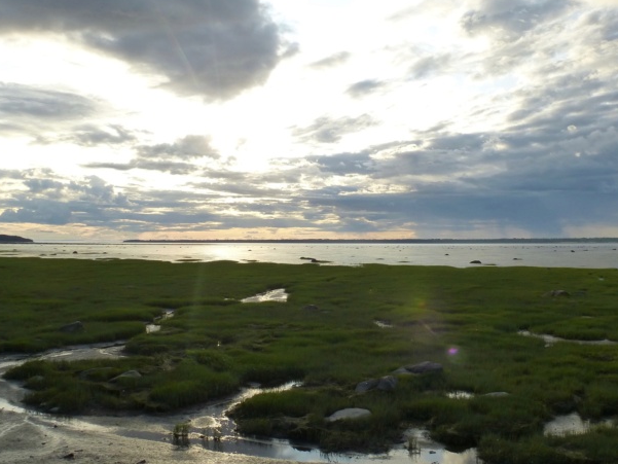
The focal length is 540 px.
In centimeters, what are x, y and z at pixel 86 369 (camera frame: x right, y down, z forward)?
(-794, 494, 1961)

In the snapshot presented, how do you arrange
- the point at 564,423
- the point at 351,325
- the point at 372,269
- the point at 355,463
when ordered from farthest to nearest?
the point at 372,269, the point at 351,325, the point at 564,423, the point at 355,463

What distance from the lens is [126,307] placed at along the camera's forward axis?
124 ft

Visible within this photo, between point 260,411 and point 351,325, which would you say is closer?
point 260,411

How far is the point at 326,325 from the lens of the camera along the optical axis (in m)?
30.1

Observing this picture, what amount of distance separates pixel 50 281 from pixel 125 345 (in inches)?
1458

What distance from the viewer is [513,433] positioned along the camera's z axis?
13156 mm

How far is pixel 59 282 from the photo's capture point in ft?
185

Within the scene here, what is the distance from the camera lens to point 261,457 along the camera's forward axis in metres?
12.3

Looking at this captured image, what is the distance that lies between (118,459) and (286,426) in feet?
13.7

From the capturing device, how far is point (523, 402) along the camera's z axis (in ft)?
50.2

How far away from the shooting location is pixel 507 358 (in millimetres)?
21568

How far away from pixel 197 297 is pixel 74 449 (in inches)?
1264

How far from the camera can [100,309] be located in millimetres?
36716

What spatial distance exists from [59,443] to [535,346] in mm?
19574

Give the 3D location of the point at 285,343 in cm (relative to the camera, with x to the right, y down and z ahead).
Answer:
(-107, 510, 2489)

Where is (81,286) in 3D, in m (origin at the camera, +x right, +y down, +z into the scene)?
(-21.75, 5.26, 52.50)

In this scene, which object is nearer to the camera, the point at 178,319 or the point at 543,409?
the point at 543,409

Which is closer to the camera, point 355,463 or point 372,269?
point 355,463

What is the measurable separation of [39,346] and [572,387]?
21967 mm

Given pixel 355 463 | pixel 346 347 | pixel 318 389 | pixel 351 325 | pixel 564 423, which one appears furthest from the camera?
pixel 351 325

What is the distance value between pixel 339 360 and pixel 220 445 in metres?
8.89

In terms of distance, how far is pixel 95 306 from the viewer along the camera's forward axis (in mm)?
38298
